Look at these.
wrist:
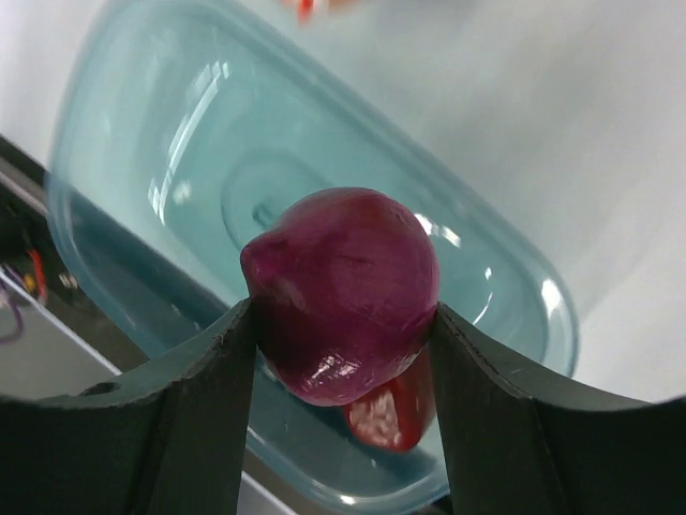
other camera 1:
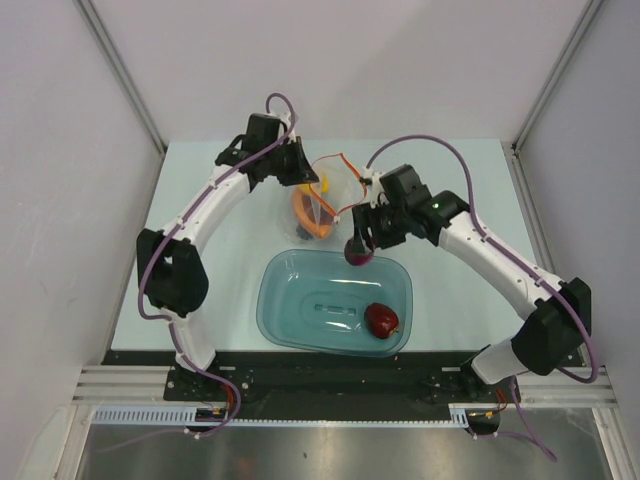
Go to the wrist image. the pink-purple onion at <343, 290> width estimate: 7 cm
